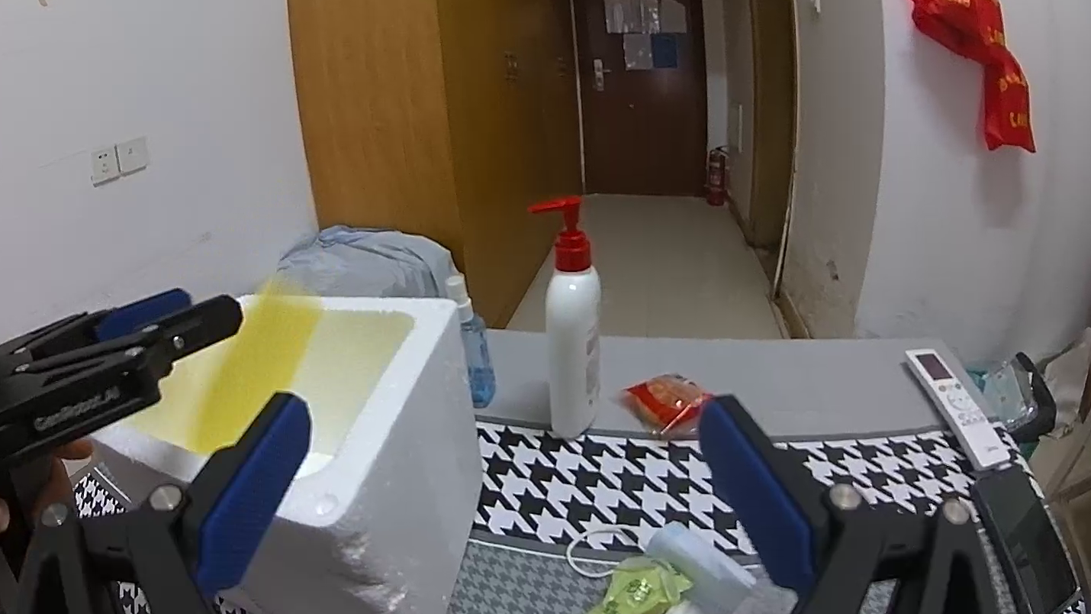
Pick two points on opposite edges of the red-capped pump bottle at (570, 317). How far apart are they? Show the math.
Real span: about 4.1 cm
Opposite edges: (546, 320), (599, 315)
Span in pixels = sqrt((599 - 546)^2 + (320 - 315)^2) = 53 px
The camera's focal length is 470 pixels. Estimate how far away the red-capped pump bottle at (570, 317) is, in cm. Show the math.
Depth = focal length * real span / span in pixels = 470 * 4.1 / 53 = 36.4 cm
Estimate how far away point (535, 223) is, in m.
2.413
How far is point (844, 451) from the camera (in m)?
0.298
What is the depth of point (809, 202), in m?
1.554
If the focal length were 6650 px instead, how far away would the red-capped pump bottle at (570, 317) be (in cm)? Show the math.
Depth = focal length * real span / span in pixels = 6650 * 4.1 / 53 = 514.4 cm
